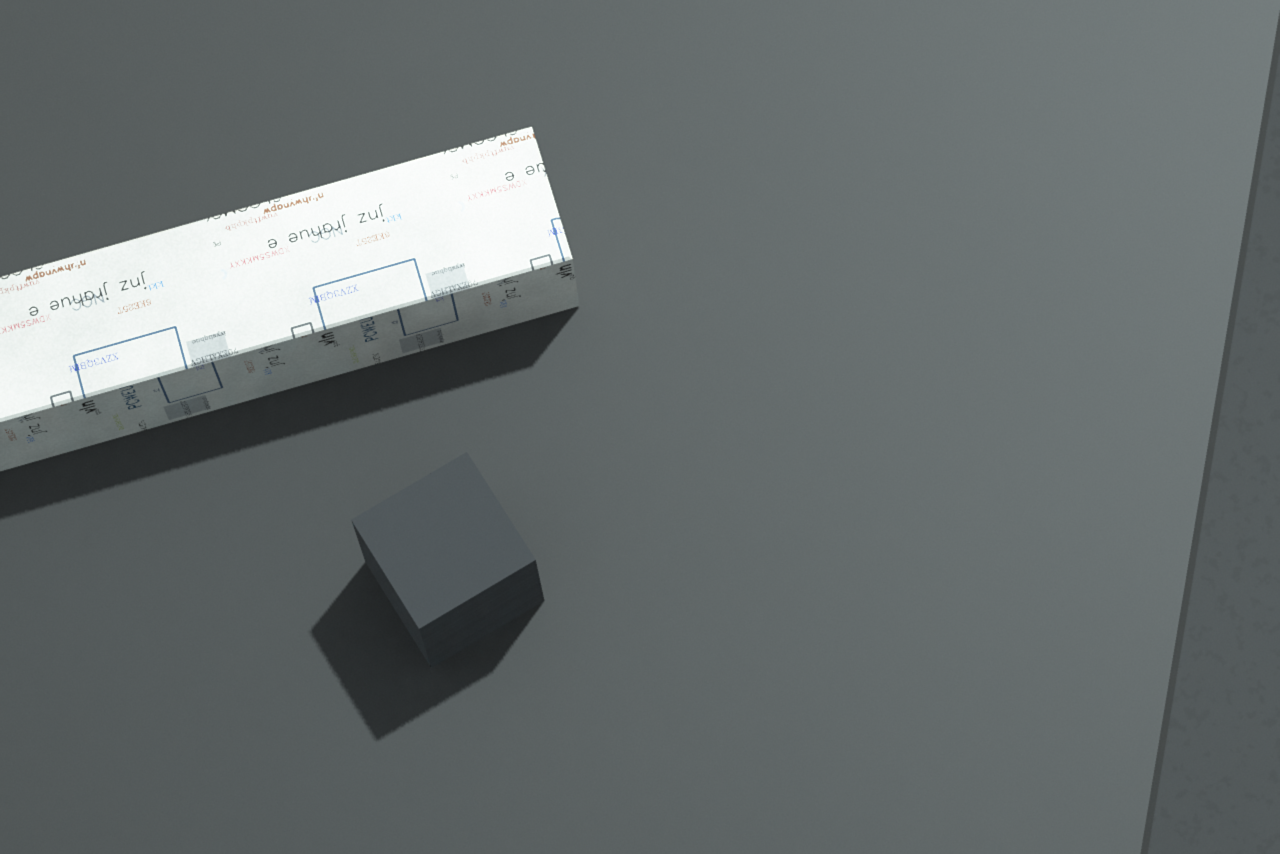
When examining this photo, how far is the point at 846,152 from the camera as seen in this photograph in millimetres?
1197

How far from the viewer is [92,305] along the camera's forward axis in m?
1.151

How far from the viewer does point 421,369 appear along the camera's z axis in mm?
1179

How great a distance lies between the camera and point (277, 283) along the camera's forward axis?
45.30 inches

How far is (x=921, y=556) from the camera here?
3.785 ft

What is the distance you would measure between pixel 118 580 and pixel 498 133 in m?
0.171

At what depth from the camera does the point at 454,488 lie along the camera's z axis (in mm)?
1128

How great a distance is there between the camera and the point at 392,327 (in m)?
1.158

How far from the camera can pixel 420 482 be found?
1129mm

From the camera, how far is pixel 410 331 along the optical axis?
1165 millimetres

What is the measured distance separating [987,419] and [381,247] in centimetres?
17.6

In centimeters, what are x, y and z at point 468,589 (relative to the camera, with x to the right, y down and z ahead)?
(-4.6, 4.4, 111.8)

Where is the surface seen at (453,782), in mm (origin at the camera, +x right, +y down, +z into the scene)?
(-51, 97, 1137)

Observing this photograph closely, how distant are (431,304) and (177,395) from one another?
7.6 centimetres

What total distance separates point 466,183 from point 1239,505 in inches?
32.86

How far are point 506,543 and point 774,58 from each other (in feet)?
0.589

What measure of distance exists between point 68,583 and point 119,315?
7.7 centimetres

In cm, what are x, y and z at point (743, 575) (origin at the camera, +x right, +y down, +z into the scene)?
(2.9, 4.1, 115.4)
